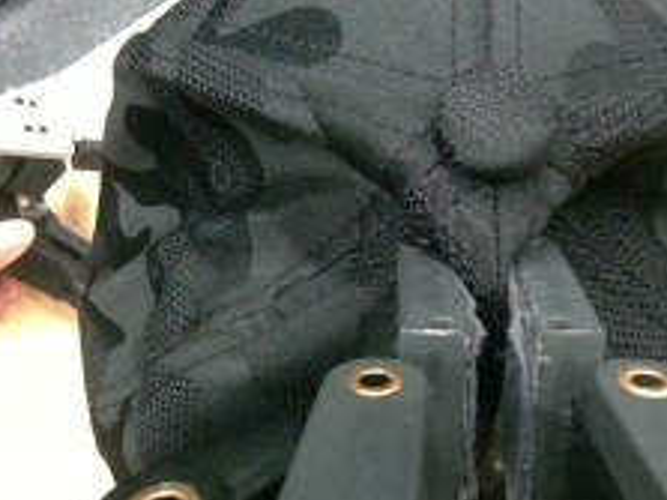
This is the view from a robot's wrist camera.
more distant: the surface at (252, 88) or the surface at (186, 489) ... The surface at (252, 88)
the surface at (480, 309)-the surface at (85, 480) closer to camera ... The surface at (480, 309)
distance between the surface at (85, 480) and the surface at (480, 309) ... 370 mm
the surface at (557, 306)/the surface at (375, 4) farther from lens ... The surface at (375, 4)
dist the surface at (252, 88) to the surface at (375, 4) ... 27 mm
the surface at (186, 489) → the surface at (557, 306) length ... 46 mm
range to the surface at (240, 393) ... 105 mm
